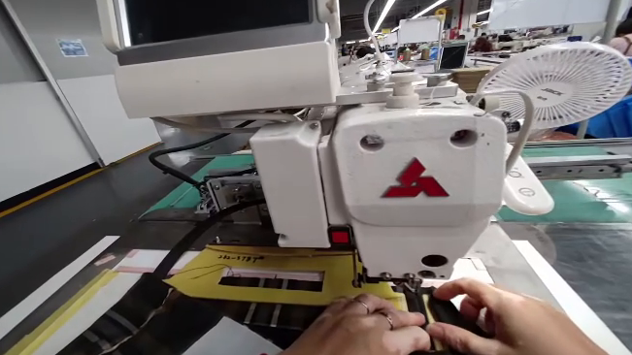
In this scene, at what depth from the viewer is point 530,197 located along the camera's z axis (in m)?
0.23

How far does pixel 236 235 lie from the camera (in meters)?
0.43

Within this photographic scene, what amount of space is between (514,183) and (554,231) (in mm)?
266

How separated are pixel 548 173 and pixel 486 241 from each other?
22.5cm

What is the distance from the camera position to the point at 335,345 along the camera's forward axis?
22.5cm

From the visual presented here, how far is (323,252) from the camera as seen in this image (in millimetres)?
397

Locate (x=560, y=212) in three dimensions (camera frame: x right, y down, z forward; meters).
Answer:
(0.359, 0.067, 0.496)

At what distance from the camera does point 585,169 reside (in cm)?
51.7

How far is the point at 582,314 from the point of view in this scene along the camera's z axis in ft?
1.02

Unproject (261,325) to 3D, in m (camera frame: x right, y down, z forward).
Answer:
(-0.056, 0.193, 0.311)

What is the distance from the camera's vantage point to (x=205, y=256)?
1.355 ft

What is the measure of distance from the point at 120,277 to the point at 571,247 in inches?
21.98

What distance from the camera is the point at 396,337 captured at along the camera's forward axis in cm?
23.3

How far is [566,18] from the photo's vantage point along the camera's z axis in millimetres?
728

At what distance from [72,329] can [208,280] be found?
146mm

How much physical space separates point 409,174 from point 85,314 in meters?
0.40

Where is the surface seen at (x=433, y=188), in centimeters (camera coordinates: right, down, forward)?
(7.1, 0.8, 19.8)

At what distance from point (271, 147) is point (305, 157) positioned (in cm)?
2.4
